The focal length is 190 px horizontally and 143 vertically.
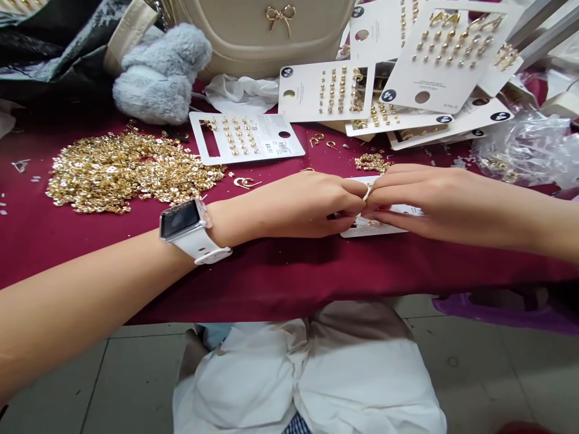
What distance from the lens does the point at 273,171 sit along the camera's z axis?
203 mm

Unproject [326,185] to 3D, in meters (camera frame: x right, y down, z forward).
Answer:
(0.024, -0.028, 0.127)

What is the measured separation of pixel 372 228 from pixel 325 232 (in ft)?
0.21

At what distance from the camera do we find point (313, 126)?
0.797ft

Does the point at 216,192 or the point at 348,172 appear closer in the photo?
the point at 216,192

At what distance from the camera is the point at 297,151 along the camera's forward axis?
209mm

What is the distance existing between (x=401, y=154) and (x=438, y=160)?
0.05m

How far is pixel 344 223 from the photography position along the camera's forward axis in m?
0.16

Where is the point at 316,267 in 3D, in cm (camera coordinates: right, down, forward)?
(2.4, 6.0, 16.8)

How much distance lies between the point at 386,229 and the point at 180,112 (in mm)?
252

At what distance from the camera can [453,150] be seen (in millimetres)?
260

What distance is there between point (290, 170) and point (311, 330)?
0.31 metres

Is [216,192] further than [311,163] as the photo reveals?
No

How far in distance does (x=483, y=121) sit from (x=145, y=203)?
13.77 inches

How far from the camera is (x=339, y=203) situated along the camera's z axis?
0.415 feet

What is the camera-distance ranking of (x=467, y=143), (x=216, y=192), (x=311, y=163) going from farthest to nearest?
1. (x=467, y=143)
2. (x=311, y=163)
3. (x=216, y=192)

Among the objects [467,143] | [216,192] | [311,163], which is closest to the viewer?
[216,192]

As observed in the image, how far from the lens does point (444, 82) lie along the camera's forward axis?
7.46 inches

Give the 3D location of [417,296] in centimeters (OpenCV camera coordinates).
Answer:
(61.7, 50.5, 90.8)

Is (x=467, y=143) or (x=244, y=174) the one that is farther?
(x=467, y=143)

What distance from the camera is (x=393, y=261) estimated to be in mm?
182

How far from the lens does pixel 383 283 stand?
0.566ft

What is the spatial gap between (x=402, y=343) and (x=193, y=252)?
0.33 meters
